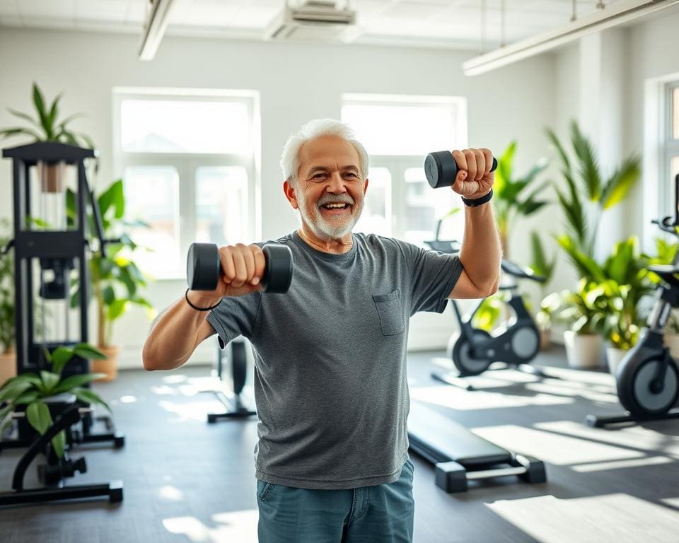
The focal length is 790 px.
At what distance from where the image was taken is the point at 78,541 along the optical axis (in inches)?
125

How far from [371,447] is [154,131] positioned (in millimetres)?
6262

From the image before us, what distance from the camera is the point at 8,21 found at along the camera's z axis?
6.51 metres

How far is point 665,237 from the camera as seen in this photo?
6.82 m

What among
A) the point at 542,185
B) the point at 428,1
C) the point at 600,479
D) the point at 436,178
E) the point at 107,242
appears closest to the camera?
the point at 436,178

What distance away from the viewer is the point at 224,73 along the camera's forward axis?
7207 mm

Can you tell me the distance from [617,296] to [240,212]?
351cm

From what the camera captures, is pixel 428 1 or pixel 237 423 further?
pixel 428 1

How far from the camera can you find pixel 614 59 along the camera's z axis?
7.12m

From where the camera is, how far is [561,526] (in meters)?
3.26

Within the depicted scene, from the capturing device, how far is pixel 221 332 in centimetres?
140

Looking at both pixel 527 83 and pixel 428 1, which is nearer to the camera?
pixel 428 1

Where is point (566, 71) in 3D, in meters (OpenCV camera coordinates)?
(2.30, -2.03, 8.01)

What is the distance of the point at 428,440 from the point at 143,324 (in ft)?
12.4

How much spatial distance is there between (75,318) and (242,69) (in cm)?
270

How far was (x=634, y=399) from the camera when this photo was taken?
4.83 meters

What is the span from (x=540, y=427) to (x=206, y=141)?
420 cm

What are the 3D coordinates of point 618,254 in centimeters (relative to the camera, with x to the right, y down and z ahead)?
(231, -14, 653)

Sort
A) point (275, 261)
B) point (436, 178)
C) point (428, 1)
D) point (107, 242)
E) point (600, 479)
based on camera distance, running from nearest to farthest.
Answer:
1. point (275, 261)
2. point (436, 178)
3. point (600, 479)
4. point (107, 242)
5. point (428, 1)

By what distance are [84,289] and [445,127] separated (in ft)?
15.5

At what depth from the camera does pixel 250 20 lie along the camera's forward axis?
21.7 feet

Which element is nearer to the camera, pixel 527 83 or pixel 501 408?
pixel 501 408

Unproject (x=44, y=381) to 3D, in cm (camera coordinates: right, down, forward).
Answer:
(-141, 53, 378)
